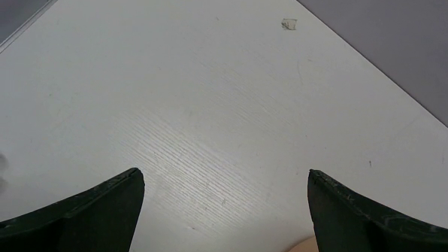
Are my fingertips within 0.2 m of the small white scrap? No.
